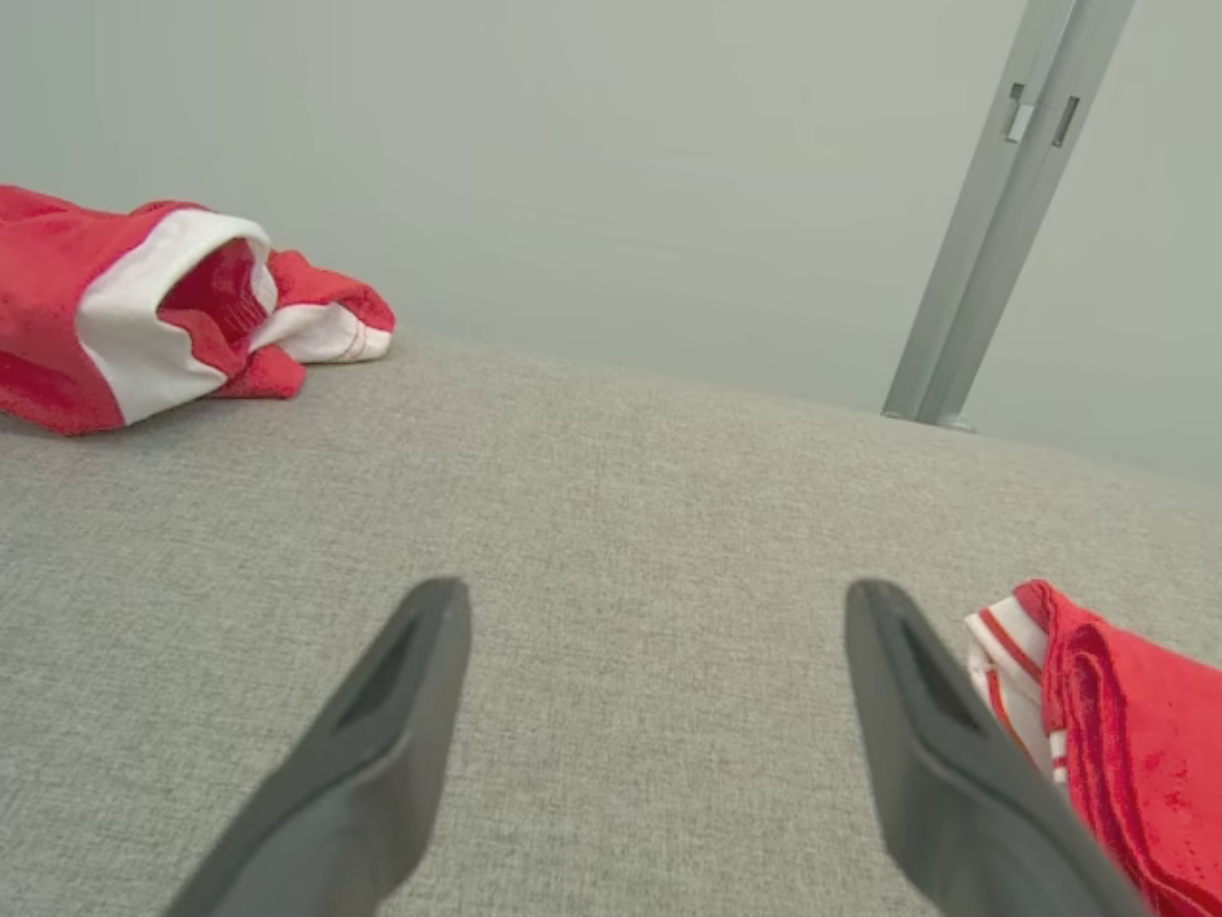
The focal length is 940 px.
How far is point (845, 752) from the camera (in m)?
0.250
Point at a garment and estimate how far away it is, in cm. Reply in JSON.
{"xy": [27, 304], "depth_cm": 27.6}
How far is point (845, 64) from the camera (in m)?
0.578
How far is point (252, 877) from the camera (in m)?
0.071
